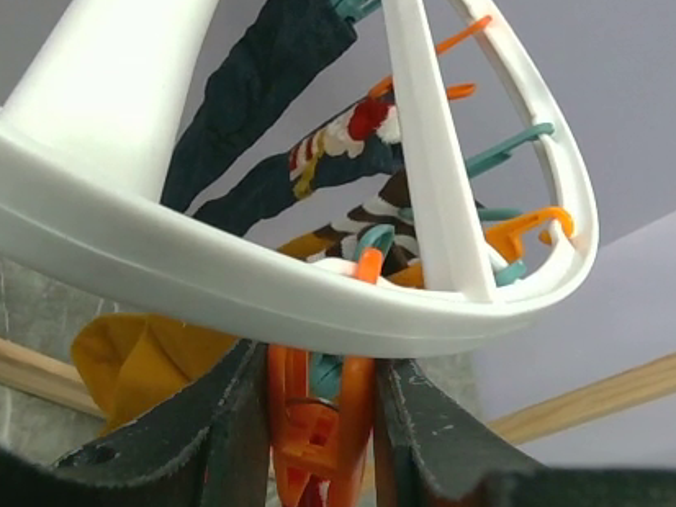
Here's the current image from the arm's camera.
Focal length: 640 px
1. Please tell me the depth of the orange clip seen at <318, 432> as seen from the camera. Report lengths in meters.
0.127 meters.
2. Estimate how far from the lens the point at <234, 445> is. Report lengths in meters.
0.086 meters.
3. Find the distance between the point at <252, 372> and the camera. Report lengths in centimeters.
11.2 centimeters.
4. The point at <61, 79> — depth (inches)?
4.1 inches.
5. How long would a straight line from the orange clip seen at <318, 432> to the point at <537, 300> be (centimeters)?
5.4 centimeters.
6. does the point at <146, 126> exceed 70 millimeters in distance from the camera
Yes.
